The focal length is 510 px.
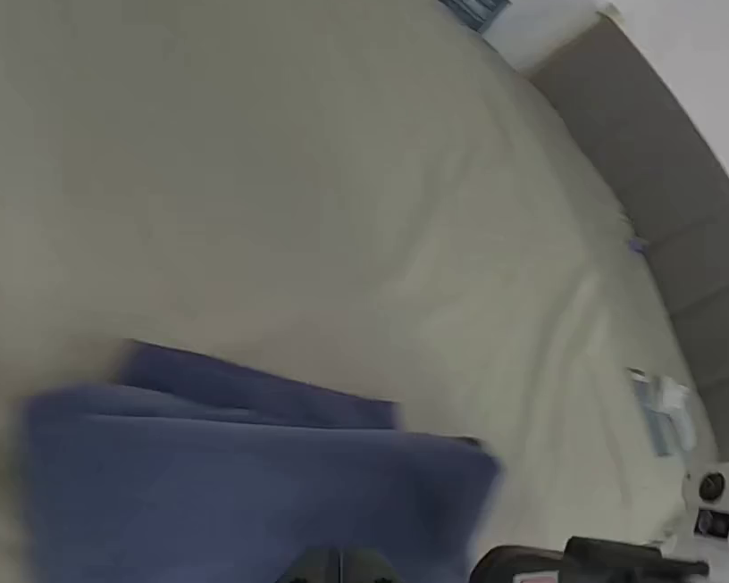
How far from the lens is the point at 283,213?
31.5 cm

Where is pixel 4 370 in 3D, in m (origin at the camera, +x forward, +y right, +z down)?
(0.160, -0.137, 0.027)

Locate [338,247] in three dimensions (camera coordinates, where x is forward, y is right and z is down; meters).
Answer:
(0.337, -0.017, -0.029)

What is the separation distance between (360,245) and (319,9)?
349mm

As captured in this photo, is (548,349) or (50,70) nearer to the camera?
(50,70)

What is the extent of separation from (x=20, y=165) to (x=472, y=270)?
37.4cm

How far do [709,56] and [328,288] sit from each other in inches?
74.77

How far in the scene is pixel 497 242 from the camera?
0.540m

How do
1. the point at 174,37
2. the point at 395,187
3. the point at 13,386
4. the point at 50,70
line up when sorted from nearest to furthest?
the point at 13,386 → the point at 50,70 → the point at 174,37 → the point at 395,187

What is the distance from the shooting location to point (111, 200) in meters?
0.230

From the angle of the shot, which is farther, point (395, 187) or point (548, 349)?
point (548, 349)

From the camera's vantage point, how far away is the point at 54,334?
0.593 feet

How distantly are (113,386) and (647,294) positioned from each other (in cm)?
99.4

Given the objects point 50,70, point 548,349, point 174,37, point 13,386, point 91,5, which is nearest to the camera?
point 13,386

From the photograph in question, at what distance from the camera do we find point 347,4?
2.015ft

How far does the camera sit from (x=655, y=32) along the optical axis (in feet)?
4.388

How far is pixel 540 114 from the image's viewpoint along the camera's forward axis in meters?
1.077

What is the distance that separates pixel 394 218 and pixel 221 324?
8.13 inches

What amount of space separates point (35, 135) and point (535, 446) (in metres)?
0.421

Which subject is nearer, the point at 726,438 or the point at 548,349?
the point at 548,349

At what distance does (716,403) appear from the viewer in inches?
33.39

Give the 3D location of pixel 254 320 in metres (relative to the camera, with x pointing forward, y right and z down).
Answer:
(0.258, -0.057, 0.014)

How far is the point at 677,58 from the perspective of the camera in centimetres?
144.5
